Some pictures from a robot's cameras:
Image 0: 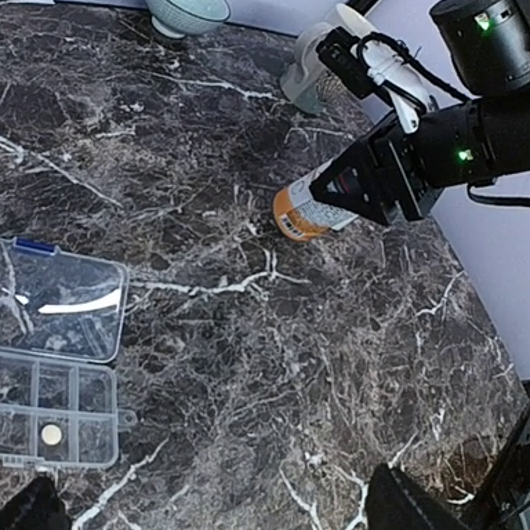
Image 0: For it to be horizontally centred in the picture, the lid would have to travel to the right.
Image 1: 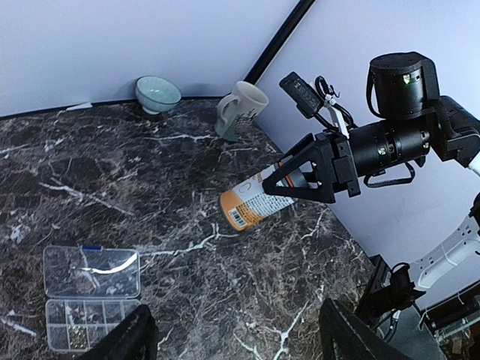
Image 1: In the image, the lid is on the left.
